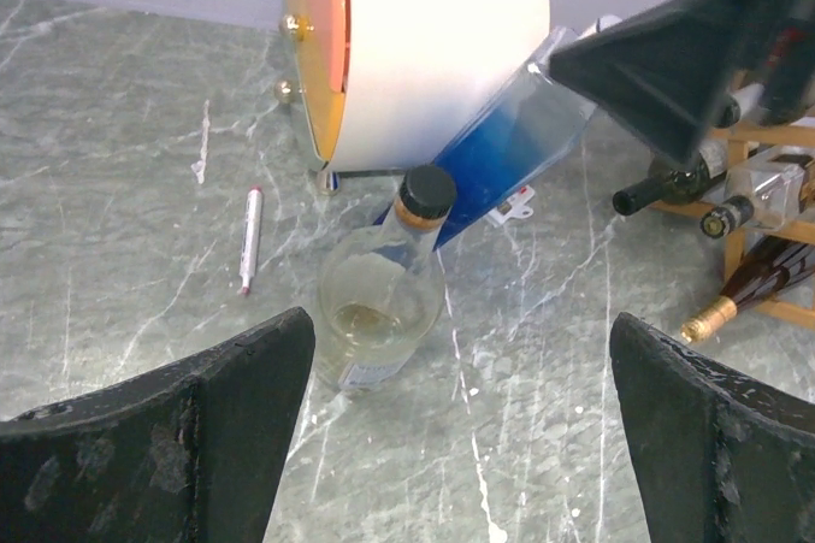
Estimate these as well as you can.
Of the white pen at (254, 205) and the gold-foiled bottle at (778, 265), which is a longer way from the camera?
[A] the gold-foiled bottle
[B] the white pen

A

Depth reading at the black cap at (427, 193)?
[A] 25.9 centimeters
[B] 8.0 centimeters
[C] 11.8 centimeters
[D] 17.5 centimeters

A

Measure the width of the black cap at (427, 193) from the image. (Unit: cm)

2.7 centimeters

